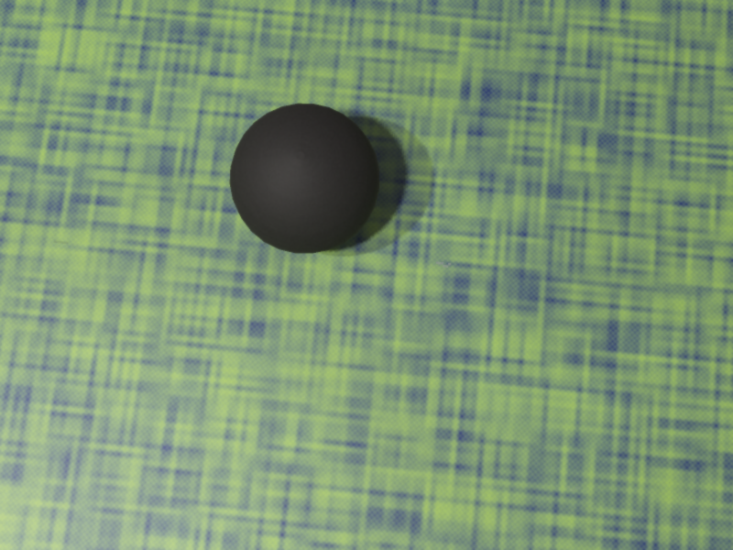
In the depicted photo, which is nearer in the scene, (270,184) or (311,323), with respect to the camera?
(270,184)

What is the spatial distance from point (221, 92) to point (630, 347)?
13.2 centimetres

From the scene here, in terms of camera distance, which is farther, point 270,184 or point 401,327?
point 401,327

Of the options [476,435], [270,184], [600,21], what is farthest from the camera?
[600,21]

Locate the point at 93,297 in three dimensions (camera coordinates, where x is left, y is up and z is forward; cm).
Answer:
(7.3, -0.6, 26.2)

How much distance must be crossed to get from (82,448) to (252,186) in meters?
0.083

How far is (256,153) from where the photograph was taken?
0.234m

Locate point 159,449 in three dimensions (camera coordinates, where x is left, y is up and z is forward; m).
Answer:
(0.054, -0.045, 0.255)

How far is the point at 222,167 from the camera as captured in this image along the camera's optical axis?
0.884ft

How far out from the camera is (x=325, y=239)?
240 mm

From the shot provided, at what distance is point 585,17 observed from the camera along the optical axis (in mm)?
278

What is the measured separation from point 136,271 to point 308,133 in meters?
0.066

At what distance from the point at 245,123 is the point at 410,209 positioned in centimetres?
5.2

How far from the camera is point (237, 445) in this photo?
255 millimetres

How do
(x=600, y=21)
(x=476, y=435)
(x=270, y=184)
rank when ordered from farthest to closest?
1. (x=600, y=21)
2. (x=476, y=435)
3. (x=270, y=184)

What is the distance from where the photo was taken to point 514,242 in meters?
0.265

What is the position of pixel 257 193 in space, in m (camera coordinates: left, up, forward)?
(0.026, 0.019, 0.234)

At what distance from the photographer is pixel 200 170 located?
0.269m

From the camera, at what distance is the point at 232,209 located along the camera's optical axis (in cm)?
26.7

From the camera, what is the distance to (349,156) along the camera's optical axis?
0.769 feet

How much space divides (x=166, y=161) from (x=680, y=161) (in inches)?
5.56
